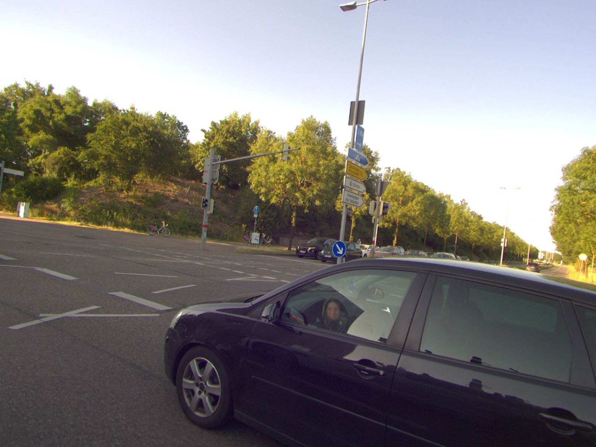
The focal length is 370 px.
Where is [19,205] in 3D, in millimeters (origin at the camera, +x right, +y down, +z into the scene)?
(-21762, -1302, 29547)

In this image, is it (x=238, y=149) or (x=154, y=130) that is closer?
(x=154, y=130)

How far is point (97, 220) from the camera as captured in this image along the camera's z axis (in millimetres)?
30621

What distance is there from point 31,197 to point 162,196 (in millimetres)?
12044

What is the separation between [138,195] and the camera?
121 ft

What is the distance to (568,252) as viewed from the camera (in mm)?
77301

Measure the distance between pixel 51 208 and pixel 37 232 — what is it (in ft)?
45.1

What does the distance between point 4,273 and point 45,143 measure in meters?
41.4

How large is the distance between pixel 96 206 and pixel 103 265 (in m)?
25.0

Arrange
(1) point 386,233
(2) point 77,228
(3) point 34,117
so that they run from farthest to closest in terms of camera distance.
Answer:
(1) point 386,233
(3) point 34,117
(2) point 77,228

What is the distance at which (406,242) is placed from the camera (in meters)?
75.0

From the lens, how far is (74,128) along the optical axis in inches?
1743

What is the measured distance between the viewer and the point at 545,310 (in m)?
1.84

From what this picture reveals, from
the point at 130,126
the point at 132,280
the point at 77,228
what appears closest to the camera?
the point at 132,280

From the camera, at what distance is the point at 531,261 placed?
5205 centimetres

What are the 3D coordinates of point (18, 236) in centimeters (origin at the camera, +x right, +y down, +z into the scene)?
(-1279, 59, 1725)

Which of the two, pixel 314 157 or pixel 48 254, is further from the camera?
pixel 314 157

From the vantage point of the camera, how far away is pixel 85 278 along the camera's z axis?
7.98 m

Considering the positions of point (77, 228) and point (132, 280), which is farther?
point (77, 228)

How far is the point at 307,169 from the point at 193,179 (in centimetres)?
2580

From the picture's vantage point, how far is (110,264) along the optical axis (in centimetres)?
1071

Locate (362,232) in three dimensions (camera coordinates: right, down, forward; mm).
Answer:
(10806, 1487, 60687)

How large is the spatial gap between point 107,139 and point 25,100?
24.2m
